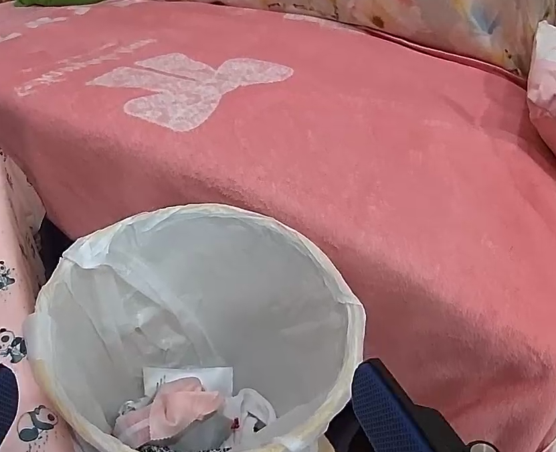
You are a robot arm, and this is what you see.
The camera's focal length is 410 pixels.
Range to the bin at (197, 334)?
Answer:
around 46.9 centimeters
Report the depth difference of the point at (389, 102) with respect to the point at (429, 394).
Answer:
around 19.3 centimeters
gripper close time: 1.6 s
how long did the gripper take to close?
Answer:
The gripper took 1.6 s to close.
camera to the point at (232, 287) distance pls
Answer:
around 42.9 centimeters
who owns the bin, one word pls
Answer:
Unknown
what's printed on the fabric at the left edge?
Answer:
It has small black and white pandas on a pale pink background.
Please report the distance between the lens and the trash at (190, 408).
Answer:
around 38.6 centimeters
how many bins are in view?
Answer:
Just one
